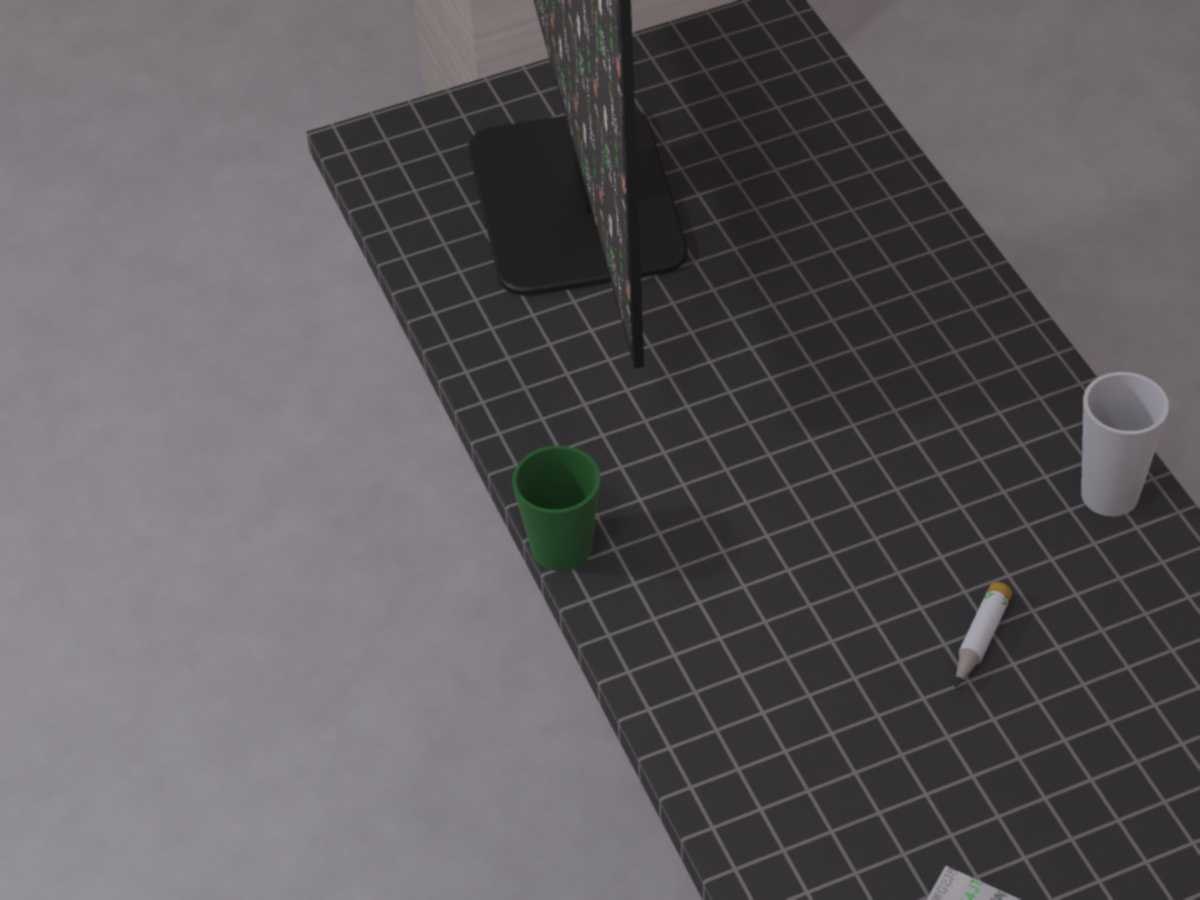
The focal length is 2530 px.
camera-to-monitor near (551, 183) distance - 2.30 m.
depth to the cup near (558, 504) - 2.02 m.
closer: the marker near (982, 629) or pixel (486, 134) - The marker near (982, 629).
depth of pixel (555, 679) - 2.75 m.
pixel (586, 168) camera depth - 2.12 m.
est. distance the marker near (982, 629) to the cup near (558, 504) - 0.35 m.
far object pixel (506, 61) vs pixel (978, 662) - Pixel (506, 61).
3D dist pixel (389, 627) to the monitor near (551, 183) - 0.70 m.
